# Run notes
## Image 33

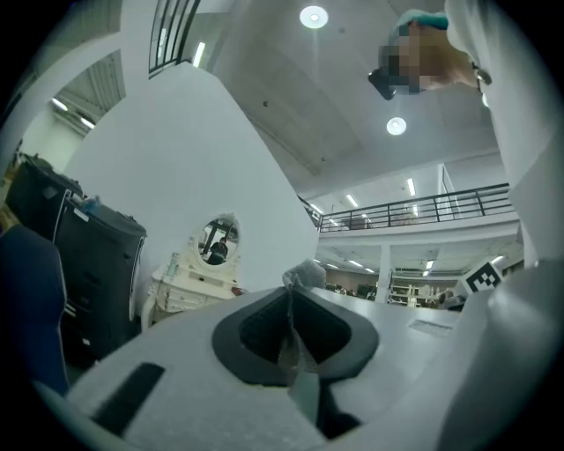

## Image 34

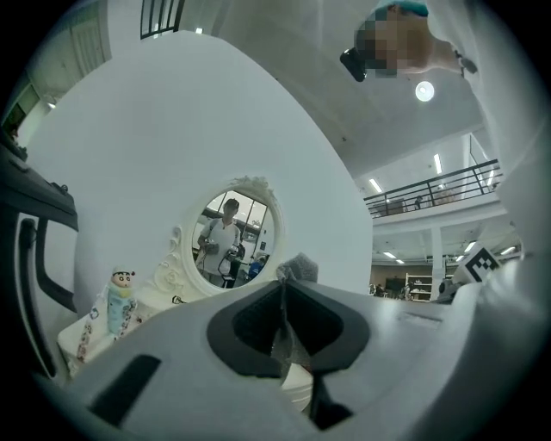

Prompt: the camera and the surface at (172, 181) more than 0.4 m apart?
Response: Yes.

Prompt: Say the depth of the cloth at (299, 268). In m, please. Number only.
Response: 0.12

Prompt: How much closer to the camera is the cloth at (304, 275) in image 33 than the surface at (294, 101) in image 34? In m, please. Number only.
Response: 1.15

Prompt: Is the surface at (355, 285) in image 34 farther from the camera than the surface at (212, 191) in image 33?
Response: No.

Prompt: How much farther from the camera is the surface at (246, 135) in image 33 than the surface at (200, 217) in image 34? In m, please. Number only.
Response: 1.27

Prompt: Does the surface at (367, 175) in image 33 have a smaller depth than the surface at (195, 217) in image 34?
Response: No.

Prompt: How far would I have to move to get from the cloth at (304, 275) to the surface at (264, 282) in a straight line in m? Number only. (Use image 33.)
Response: 1.95

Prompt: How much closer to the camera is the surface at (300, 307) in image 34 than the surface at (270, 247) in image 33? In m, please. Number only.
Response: 1.90

